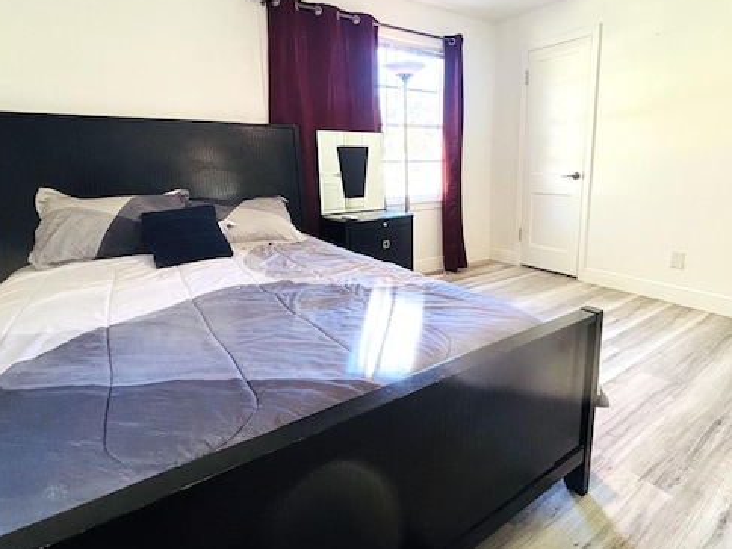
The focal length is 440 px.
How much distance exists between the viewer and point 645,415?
1.82m

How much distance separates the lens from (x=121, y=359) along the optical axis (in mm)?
1116

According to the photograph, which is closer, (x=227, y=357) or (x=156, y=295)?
(x=227, y=357)

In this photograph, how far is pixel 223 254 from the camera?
85.8 inches

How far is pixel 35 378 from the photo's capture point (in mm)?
1034

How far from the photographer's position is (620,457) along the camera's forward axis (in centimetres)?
158

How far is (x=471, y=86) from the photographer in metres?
4.13

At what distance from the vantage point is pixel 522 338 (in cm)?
112

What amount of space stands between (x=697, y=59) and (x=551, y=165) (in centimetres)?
131

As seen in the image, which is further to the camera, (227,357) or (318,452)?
(227,357)

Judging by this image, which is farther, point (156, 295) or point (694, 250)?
point (694, 250)

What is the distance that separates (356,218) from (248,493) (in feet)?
8.43

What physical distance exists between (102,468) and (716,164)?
3.63m

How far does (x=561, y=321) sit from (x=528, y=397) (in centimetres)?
25

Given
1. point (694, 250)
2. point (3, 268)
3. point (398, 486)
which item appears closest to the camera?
point (398, 486)

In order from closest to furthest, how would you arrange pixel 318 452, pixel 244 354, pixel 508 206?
pixel 318 452 → pixel 244 354 → pixel 508 206

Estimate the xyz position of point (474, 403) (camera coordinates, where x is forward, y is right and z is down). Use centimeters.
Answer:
(104, 26, 31)

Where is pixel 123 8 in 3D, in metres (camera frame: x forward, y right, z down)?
(2.56, -1.34, -1.48)

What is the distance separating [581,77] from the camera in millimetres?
3551

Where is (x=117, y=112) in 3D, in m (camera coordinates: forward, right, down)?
(2.63, -1.41, -0.92)

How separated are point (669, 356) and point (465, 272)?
2.06 m

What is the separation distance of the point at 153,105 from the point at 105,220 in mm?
891

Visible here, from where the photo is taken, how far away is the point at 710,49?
2.75 metres
